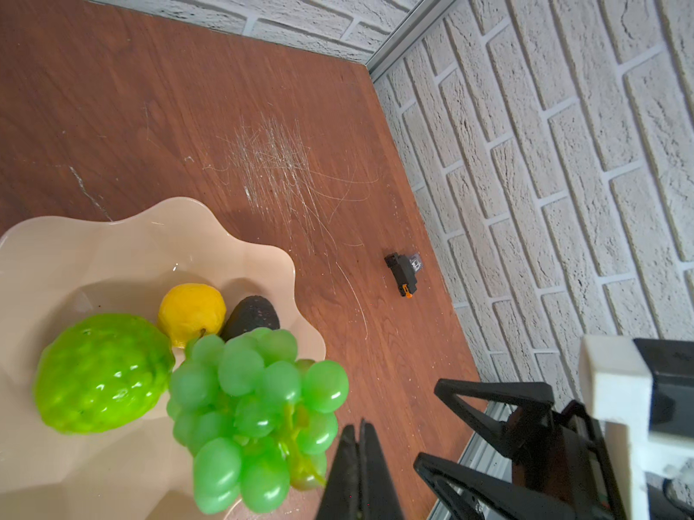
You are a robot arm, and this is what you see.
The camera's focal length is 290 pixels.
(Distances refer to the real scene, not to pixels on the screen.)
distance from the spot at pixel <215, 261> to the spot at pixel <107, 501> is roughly 181 millimeters
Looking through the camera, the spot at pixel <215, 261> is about 289 millimeters away.
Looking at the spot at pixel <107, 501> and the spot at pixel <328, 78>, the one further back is the spot at pixel <328, 78>.
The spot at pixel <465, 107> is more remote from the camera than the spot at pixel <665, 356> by 411 millimeters.
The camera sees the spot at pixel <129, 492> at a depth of 215 millimeters.
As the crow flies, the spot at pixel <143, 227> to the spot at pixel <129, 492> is 185 millimeters.
